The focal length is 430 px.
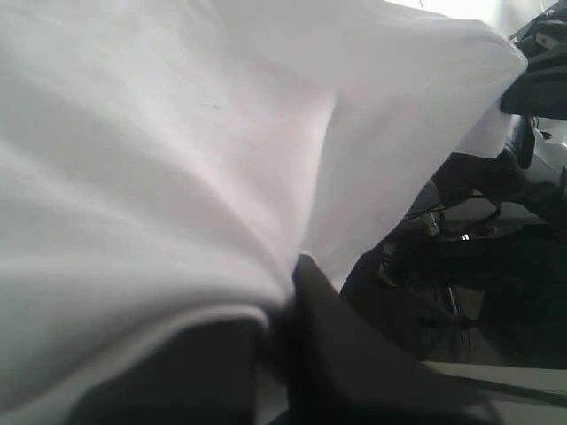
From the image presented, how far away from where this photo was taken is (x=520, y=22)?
3.819 feet

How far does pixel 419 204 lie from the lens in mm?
498

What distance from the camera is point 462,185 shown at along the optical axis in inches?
18.61

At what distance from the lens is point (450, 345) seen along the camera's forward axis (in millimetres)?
1763
